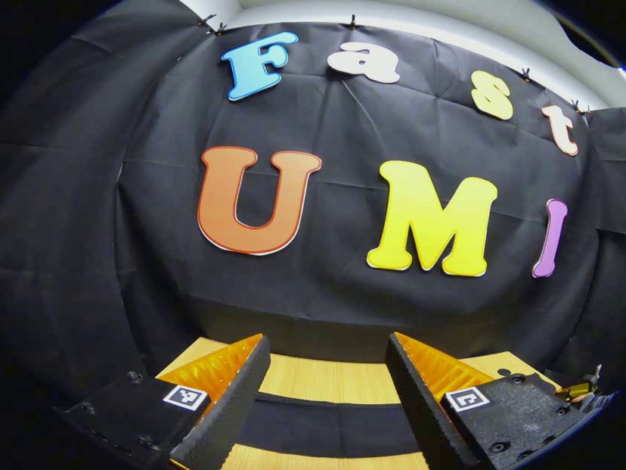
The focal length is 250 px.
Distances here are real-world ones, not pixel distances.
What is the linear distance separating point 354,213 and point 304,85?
1.388 ft

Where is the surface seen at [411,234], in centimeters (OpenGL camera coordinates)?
(23.2, 0.3, -53.5)

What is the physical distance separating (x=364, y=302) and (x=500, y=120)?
74.6 cm

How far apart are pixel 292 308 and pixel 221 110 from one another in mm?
618

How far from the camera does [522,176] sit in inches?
19.92

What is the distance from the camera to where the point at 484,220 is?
20.46 inches

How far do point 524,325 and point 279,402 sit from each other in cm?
81.2

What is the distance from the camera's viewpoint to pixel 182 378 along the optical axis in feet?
0.255

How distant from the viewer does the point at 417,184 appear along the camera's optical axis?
1.726 feet

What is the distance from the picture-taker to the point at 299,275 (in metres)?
0.550

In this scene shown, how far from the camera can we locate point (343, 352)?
1.869 ft

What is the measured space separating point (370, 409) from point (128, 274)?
744mm

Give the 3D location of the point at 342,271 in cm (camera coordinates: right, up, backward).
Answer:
(6.8, -9.5, -54.4)

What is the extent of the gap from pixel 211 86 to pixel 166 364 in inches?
39.43

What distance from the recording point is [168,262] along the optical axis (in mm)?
563

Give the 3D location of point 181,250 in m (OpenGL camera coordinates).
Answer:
(-0.344, -0.044, -0.561)

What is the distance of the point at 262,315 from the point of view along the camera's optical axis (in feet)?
1.842

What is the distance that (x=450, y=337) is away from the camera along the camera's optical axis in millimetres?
548
